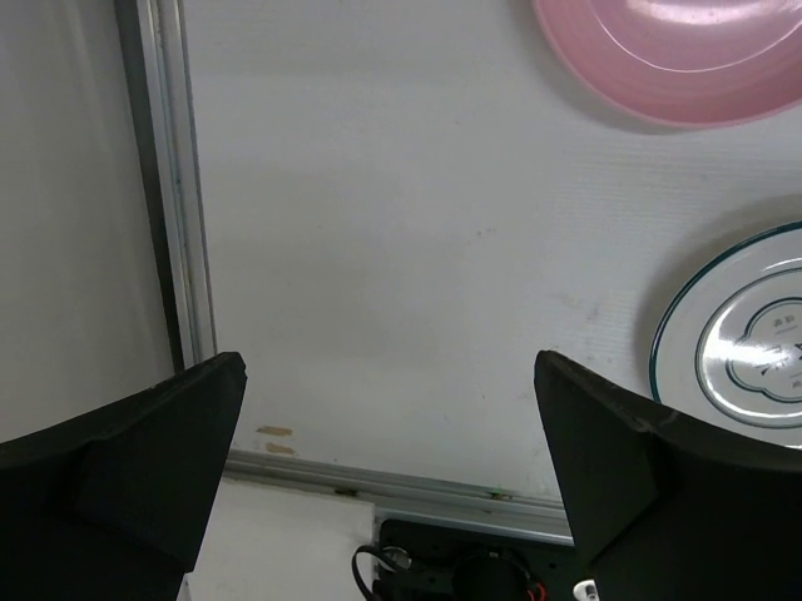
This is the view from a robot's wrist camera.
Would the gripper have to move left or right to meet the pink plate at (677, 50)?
To center on the pink plate at (677, 50), the arm must translate right.

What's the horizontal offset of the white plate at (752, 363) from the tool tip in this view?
The lateral shift required before the jaws line up with the white plate at (752, 363) is 238 millimeters right.

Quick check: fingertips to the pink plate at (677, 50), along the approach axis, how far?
Counting only the direction the gripper points, the pink plate at (677, 50) is ahead of the jaw tips by 196 millimeters.

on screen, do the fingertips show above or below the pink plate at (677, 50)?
The fingertips appear below the pink plate at (677, 50) in the picture.

